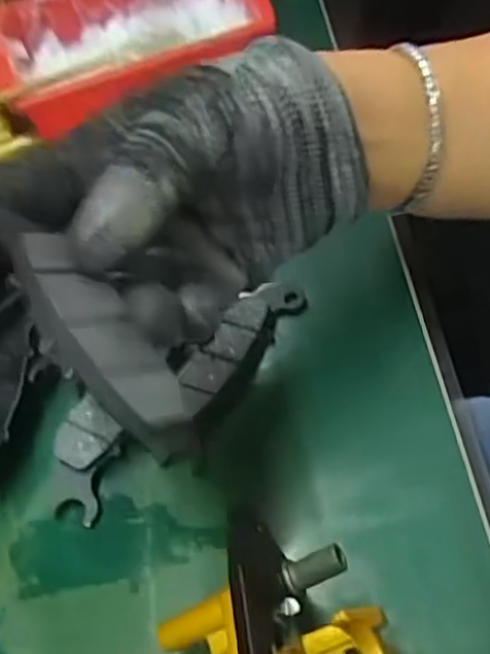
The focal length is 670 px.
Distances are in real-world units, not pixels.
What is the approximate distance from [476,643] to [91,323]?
0.570ft

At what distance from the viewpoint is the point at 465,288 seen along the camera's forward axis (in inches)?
28.85

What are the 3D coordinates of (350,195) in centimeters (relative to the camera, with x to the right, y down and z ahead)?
(4.3, -5.0, 27.8)

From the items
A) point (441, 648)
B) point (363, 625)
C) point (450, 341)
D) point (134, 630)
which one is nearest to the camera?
point (363, 625)

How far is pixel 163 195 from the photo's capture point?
0.748 feet

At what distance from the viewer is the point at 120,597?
0.269m

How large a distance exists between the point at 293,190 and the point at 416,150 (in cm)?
5.9

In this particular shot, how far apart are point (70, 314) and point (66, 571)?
125 millimetres

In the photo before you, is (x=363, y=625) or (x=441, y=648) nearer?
(x=363, y=625)

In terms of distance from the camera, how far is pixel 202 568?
269 millimetres

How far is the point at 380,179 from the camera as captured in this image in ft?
0.936

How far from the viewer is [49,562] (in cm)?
28.5

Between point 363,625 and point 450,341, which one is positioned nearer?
point 363,625

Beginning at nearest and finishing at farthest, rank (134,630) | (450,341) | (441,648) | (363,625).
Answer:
(363,625)
(441,648)
(134,630)
(450,341)

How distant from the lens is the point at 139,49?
44.0 cm

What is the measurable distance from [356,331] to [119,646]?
0.196 metres

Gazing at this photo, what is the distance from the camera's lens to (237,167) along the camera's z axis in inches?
9.59

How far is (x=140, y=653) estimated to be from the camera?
0.253 m

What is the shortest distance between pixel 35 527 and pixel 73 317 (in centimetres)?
12.7

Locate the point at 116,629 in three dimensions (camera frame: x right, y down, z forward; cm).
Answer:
(-5.1, 12.0, 26.2)

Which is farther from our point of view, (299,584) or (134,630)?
(134,630)

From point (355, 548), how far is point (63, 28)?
0.347 metres

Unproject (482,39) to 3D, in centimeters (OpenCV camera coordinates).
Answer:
(10.4, -12.1, 30.7)
